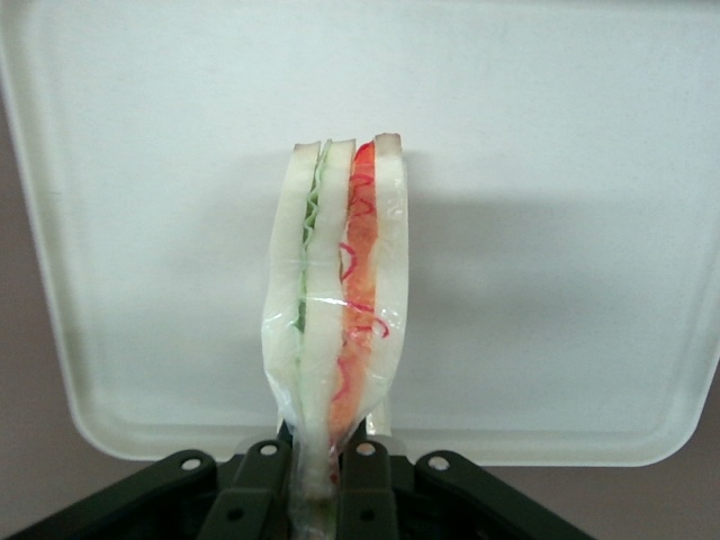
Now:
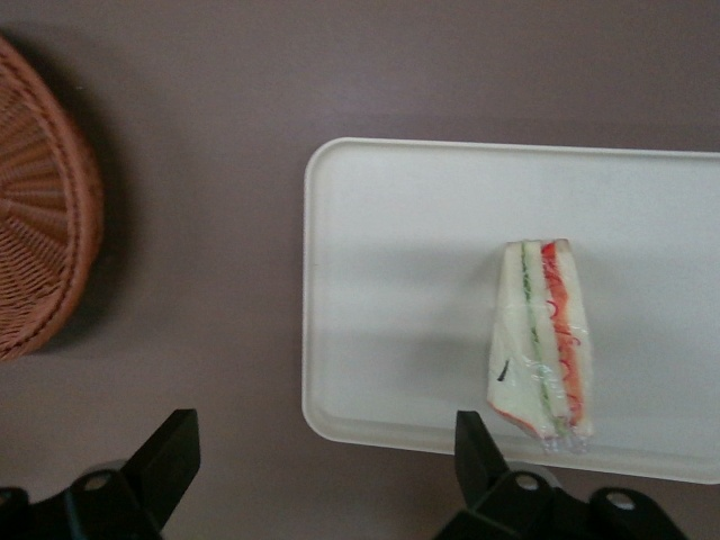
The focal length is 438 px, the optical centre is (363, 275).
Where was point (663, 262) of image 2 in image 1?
[585, 167]
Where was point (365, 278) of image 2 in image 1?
[142, 212]
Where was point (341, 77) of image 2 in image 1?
out of view
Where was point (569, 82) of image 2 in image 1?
out of view
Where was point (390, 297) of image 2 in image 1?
[188, 241]
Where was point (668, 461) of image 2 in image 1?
[591, 443]
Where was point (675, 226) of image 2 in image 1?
[601, 109]
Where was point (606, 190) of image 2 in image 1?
[502, 52]
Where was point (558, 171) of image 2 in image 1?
[428, 20]
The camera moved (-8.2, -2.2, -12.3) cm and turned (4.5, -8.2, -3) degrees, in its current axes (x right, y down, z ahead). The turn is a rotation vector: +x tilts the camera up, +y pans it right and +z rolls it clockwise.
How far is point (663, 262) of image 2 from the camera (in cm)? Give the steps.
Match in image 1: (585, 167)
Lens distortion: small
With the camera's turn undone = (585, 167) rotated by (-4.5, 8.2, 3) degrees = (671, 209)
Parallax in y = 209 − 262 = -53 px
Pixels from centre = 209 − 275 = -66 px
Depth = (focal length × move down − pixels from centre × move ahead) / parallax = (438 × (-2.2) − (-66) × (-12.3)) / (-53) = (-963.6 − 811.8) / (-53) = -1775.4 / (-53) = 33.5 cm
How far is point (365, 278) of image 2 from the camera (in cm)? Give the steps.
Match in image 1: (142, 212)
Lens distortion: small
With the camera's turn undone = (142, 212) rotated by (-4.5, 8.2, 3) degrees = (220, 240)
Parallax in x = 220 − 365 = -145 px
Pixels from centre = 220 − 363 = -143 px
Depth = (focal length × move right − pixels from centre × move ahead) / parallax = (438 × (-8.2) − (-143) × (-12.3)) / (-145) = (-3591.6 − 1758.9) / (-145) = -5350.5 / (-145) = 36.9 cm
